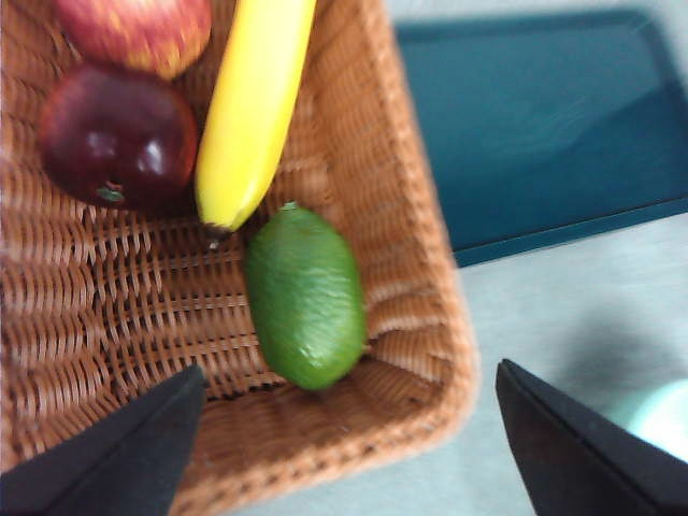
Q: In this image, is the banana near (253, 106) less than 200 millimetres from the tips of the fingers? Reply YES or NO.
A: YES.
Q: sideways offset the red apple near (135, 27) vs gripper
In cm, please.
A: About 9.2 centimetres left.
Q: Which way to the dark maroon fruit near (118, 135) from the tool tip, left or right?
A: Left for the dark maroon fruit near (118, 135).
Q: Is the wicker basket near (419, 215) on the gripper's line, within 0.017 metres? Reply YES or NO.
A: NO.
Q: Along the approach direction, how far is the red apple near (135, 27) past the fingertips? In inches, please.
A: Roughly 4.8 inches.
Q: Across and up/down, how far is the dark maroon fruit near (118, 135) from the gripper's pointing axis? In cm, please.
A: The sideways and vertical offset from the gripper's axis to the dark maroon fruit near (118, 135) is 9.5 centimetres left and 4.8 centimetres up.
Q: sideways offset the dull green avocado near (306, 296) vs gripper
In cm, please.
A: Roughly 2.0 centimetres left for the dull green avocado near (306, 296).
